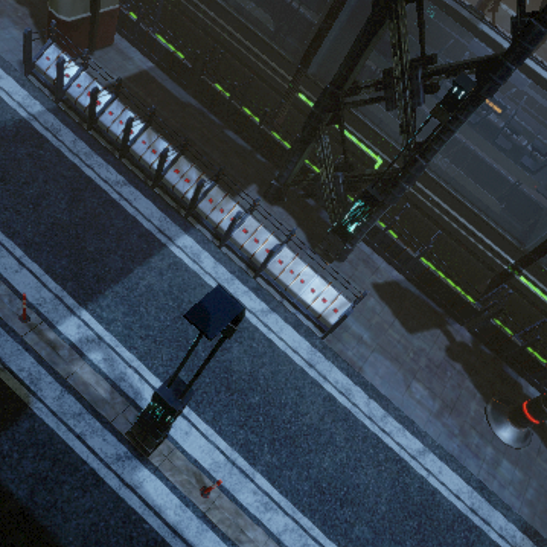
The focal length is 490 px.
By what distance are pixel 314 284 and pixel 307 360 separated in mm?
1965

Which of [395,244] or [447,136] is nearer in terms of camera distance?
[447,136]

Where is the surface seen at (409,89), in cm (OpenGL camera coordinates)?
(273, 375, -1118)

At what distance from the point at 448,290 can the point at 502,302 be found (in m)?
2.21

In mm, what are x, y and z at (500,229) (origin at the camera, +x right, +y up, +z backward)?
(6121, 1087, -14547)

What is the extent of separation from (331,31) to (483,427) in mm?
11271

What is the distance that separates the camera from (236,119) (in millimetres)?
15477

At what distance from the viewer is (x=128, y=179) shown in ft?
42.0

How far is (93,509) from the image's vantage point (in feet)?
25.9

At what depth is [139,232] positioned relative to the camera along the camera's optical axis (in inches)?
470

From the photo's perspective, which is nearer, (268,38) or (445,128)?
(445,128)

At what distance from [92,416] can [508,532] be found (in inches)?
387

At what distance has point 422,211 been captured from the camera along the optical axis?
1541 centimetres

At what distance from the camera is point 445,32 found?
25695 millimetres

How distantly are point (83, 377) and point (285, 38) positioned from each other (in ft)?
42.0

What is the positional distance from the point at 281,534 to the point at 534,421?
24.1 feet

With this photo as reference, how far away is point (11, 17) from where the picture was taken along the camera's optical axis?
14532 mm

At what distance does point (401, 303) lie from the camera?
566 inches

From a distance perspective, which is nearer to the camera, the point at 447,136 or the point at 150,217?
the point at 447,136

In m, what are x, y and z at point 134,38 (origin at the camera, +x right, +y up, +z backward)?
(-4.46, 7.27, -15.95)

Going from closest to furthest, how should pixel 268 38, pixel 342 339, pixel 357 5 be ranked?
pixel 342 339, pixel 357 5, pixel 268 38

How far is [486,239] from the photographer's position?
14842mm

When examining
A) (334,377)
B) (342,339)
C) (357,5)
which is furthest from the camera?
(357,5)
